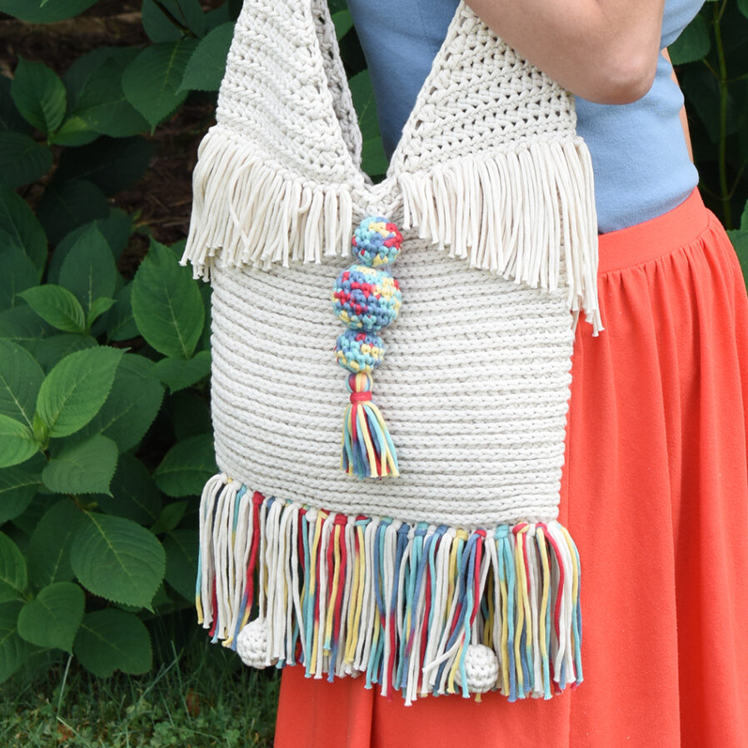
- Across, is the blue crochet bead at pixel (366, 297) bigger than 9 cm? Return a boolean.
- False
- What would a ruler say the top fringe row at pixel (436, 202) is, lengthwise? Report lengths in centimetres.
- About 35 cm
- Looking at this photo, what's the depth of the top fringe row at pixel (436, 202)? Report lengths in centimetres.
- About 136 cm
